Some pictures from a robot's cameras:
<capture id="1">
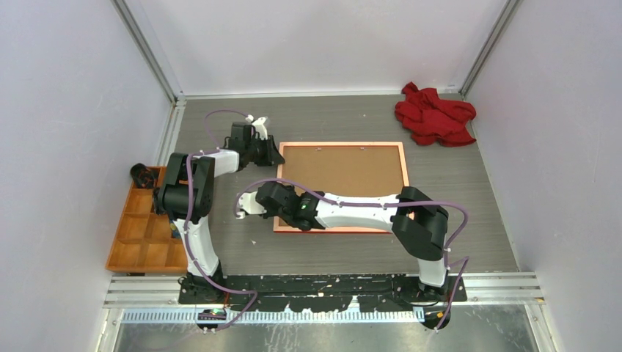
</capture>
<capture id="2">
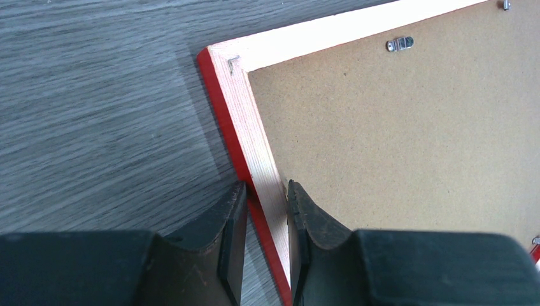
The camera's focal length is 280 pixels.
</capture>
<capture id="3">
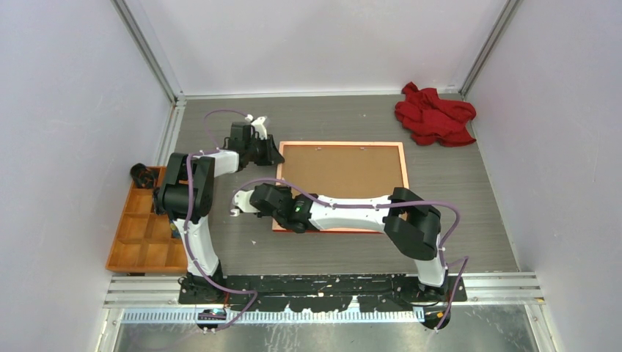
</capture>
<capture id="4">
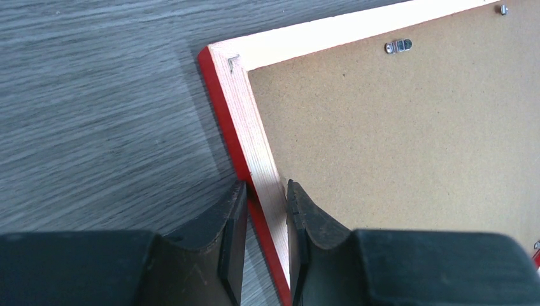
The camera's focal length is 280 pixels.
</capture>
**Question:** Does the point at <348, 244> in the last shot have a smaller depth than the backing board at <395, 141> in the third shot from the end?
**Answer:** Yes.

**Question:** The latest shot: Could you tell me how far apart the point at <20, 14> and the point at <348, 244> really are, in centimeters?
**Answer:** Approx. 14.1 centimeters.

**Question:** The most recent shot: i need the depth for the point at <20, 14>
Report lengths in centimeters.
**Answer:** Approx. 10.4 centimeters.

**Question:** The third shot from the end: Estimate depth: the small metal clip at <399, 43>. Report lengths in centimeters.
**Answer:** Approx. 18.5 centimeters.

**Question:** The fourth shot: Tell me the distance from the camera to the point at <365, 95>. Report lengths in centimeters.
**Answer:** Approx. 17.9 centimeters.

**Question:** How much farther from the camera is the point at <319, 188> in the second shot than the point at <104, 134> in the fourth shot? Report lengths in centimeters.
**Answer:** 4.7 centimeters.

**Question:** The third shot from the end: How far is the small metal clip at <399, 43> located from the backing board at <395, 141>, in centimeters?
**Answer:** Approx. 6.6 centimeters.

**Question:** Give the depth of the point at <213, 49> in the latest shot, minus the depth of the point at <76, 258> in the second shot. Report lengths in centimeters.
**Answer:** 9.4 centimeters.

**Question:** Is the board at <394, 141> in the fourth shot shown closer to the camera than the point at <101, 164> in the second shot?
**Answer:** No.

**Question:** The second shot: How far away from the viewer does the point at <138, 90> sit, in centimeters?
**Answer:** Approx. 12.3 centimeters.

